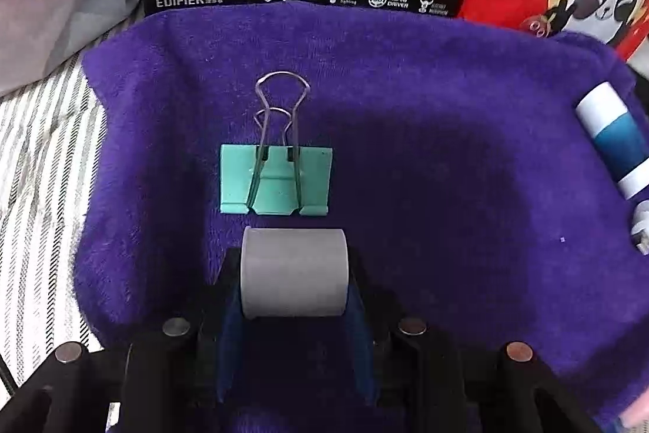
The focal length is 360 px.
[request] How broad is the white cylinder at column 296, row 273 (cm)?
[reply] I'd estimate 3.1 centimeters.
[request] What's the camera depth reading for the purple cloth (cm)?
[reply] Its depth is about 15.3 centimeters.
